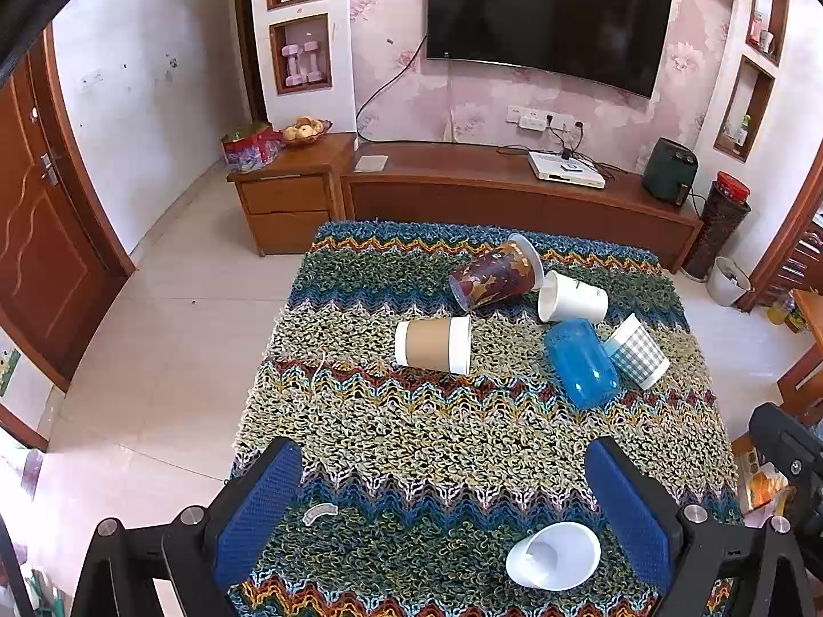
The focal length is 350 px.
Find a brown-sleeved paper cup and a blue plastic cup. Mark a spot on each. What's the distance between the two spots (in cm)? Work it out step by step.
Brown-sleeved paper cup: pixel (433, 345), depth ≈ 38.8 cm
Blue plastic cup: pixel (582, 362), depth ≈ 38.6 cm
Difference in the image plane ≈ 17.4 cm
Depth difference = 38.8 − 38.6 = 0.2 cm
Total distance = √(difference in the image plane² + depth difference²) = √(17.4² + 0.2²) = 17.4 cm
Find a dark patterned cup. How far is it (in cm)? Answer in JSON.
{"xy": [496, 279], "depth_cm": 45.6}
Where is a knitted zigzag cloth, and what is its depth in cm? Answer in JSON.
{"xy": [438, 450], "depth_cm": 37.1}
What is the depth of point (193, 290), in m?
1.40
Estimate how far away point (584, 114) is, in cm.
135.8
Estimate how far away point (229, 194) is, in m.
1.93
